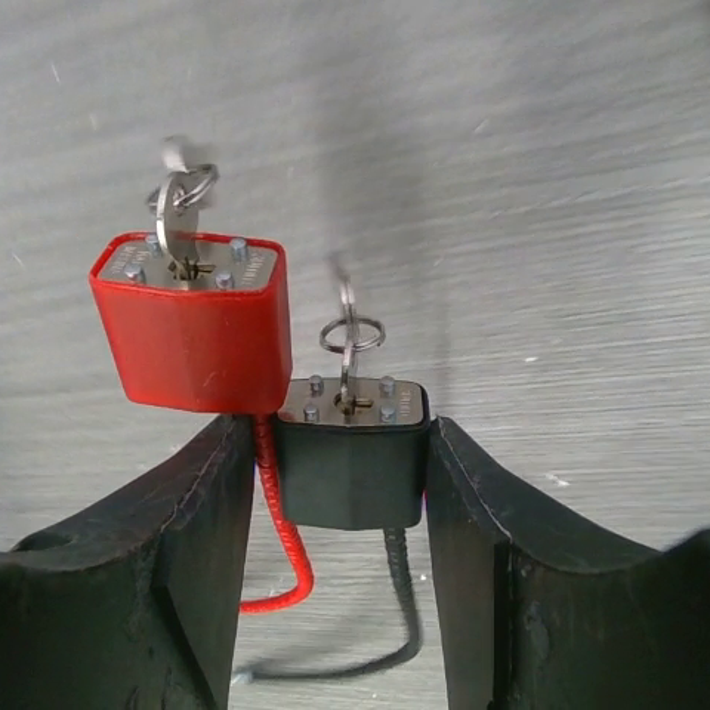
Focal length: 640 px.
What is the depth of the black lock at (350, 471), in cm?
14.8
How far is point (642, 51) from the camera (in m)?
0.200
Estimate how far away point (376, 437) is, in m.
0.136
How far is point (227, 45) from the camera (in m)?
0.235
